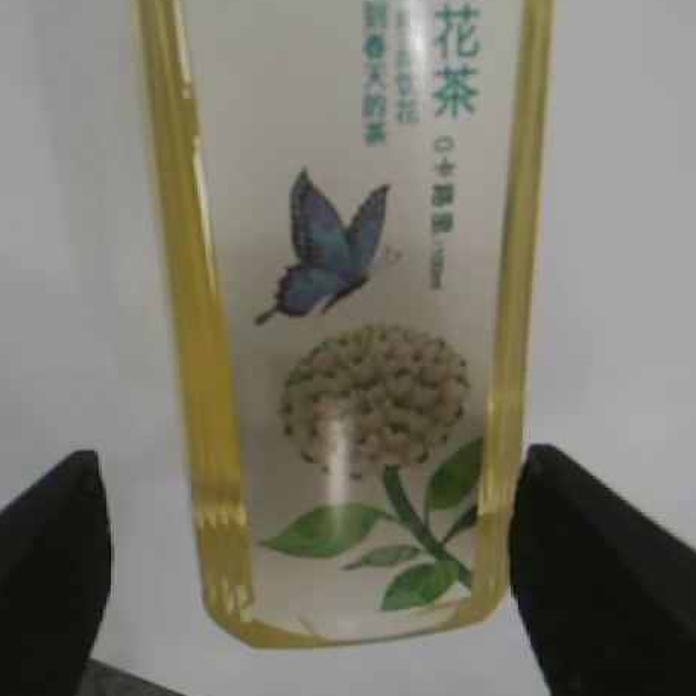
State the distance between the gripper fingertips and the bottle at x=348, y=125. Tell me briefly.
Approximately 5.5 cm.
